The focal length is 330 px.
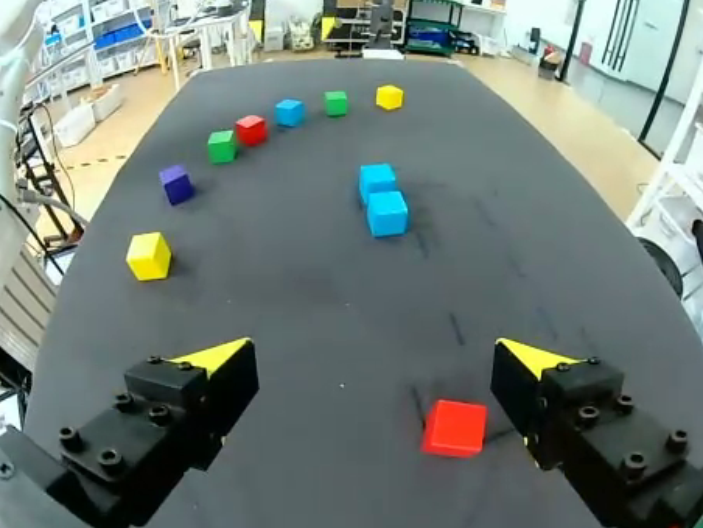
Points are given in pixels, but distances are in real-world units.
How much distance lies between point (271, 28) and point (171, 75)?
1336 mm

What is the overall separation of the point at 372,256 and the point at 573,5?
479.8cm

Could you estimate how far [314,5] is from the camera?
3.062 meters

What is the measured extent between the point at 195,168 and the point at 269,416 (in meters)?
0.315

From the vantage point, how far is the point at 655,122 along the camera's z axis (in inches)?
80.23

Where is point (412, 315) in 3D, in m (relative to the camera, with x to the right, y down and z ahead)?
(0.047, 0.040, 0.251)

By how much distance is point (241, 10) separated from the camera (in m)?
1.713

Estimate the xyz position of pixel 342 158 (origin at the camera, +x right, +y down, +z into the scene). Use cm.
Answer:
(-1.2, -12.9, 38.9)

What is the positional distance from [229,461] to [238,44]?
10.116 feet

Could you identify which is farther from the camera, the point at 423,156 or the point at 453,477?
the point at 423,156

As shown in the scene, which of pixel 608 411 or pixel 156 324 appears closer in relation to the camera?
pixel 608 411

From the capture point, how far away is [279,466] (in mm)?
175

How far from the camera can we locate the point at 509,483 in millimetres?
161

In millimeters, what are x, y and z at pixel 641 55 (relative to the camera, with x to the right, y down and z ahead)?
(3044, -2148, 1888)

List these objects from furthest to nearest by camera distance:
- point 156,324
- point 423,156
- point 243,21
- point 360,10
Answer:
point 360,10 → point 243,21 → point 423,156 → point 156,324

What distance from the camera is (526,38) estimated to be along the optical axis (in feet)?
11.440

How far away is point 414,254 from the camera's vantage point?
0.290m

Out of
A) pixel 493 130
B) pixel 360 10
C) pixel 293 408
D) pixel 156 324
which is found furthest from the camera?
pixel 360 10

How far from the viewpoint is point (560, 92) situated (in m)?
2.856

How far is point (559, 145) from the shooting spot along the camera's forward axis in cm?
200.2

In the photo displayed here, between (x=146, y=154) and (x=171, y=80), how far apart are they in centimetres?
335.4

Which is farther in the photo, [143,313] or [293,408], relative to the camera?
[143,313]

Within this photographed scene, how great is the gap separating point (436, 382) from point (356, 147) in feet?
1.015
